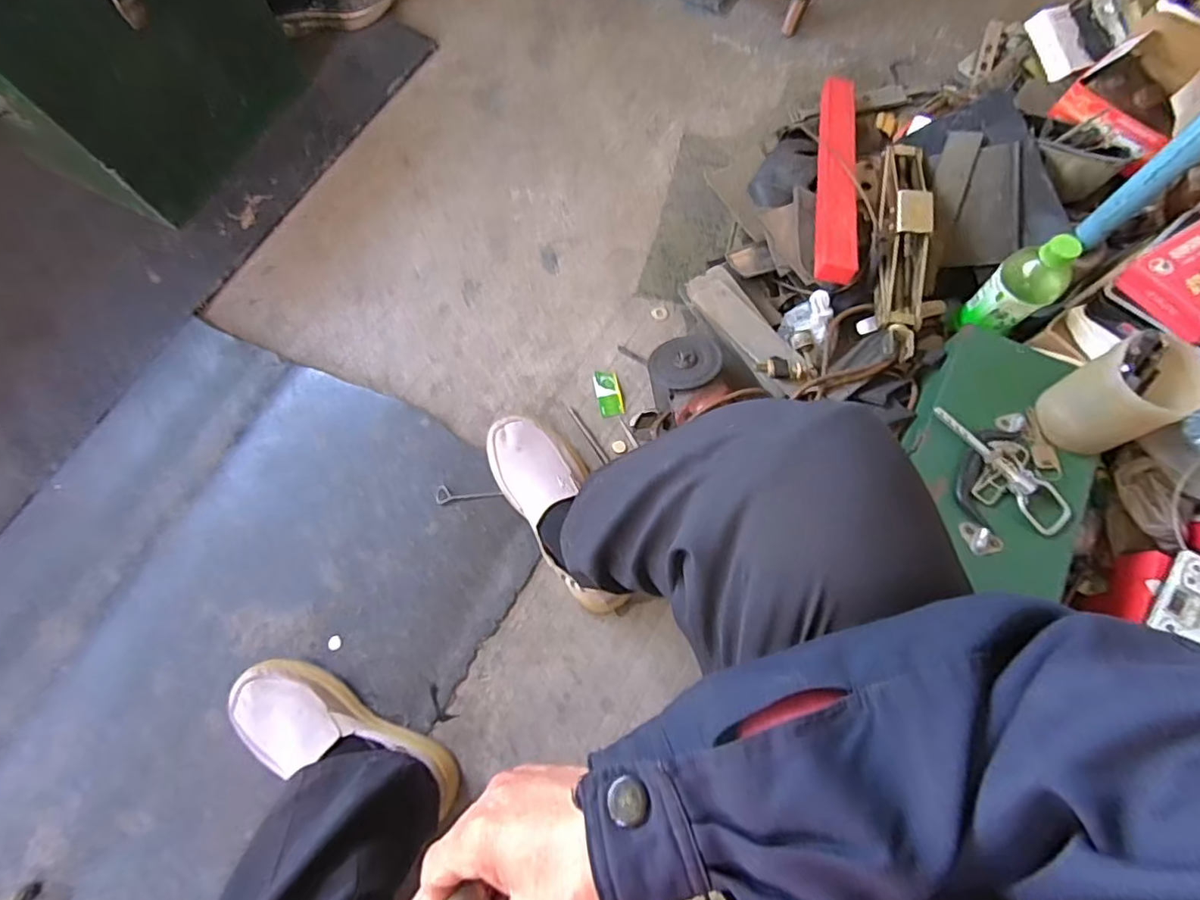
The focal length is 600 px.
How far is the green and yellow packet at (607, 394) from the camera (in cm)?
82.1
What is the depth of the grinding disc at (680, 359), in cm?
76.8
